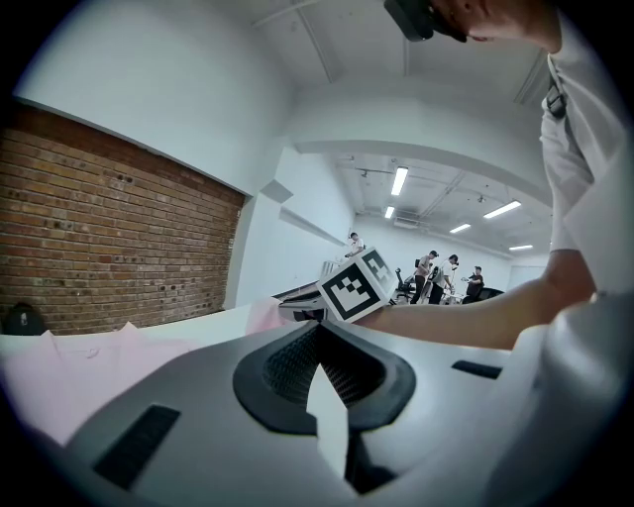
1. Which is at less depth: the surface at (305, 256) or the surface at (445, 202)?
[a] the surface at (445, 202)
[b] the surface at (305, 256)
b
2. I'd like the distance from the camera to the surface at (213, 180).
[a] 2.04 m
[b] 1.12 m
b
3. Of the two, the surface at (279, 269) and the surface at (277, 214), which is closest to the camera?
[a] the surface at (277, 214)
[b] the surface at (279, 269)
a
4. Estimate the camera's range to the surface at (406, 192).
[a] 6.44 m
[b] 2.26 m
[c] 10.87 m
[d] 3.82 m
d
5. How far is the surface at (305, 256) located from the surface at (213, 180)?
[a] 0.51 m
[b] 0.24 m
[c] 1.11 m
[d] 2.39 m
d
